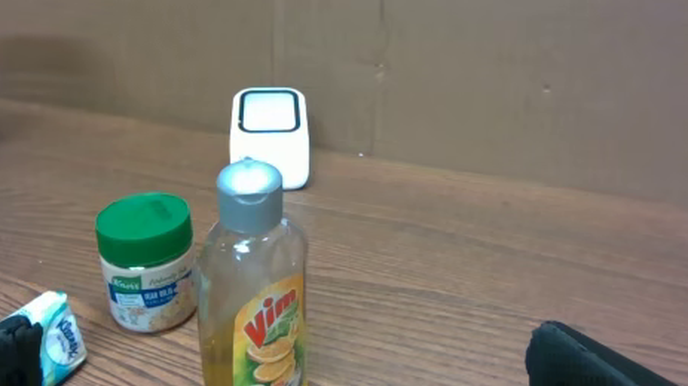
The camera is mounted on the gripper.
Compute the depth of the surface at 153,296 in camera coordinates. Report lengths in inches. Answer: 12.9
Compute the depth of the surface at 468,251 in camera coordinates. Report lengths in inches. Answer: 18.4
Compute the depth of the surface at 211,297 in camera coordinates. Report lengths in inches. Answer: 9.3
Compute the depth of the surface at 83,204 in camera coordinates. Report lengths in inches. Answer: 20.0
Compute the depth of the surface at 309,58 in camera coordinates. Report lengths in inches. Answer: 24.8
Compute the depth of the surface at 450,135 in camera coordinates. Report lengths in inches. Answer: 24.2
